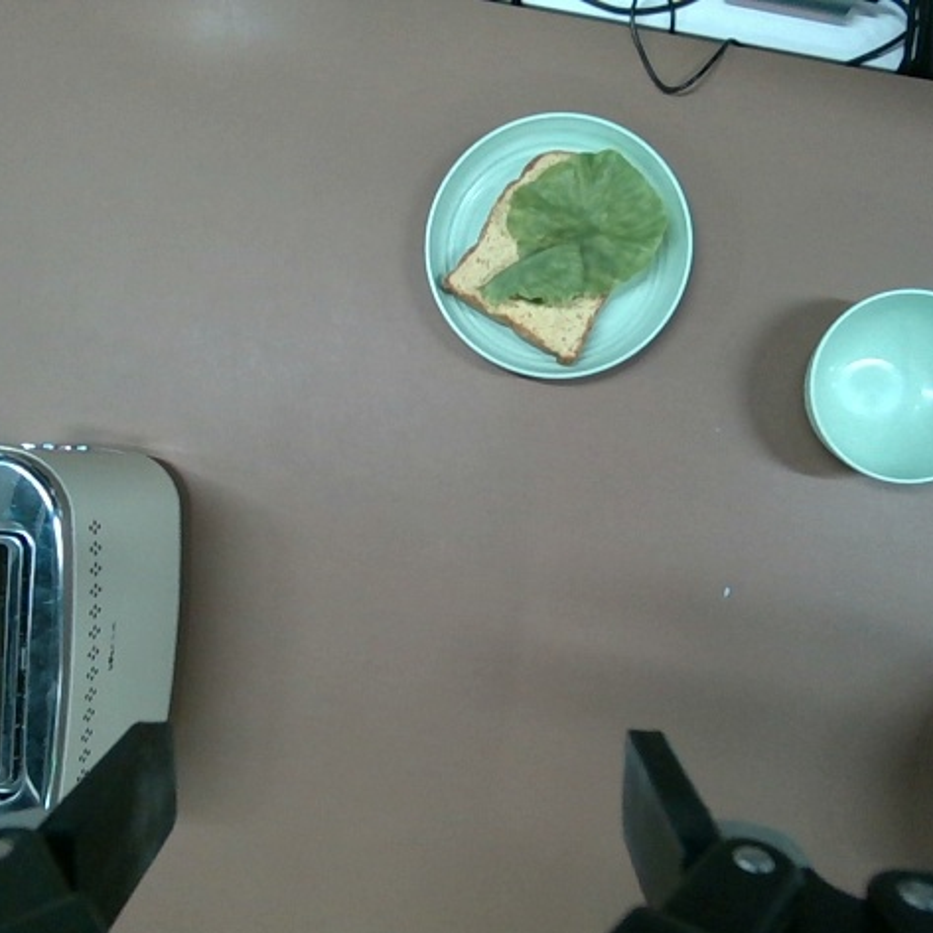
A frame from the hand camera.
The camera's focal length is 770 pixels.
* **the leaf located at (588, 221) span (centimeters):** 14.7
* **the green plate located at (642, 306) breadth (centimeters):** 20.0
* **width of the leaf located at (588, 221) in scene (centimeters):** 10.0
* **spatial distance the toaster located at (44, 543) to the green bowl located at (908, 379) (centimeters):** 59.9
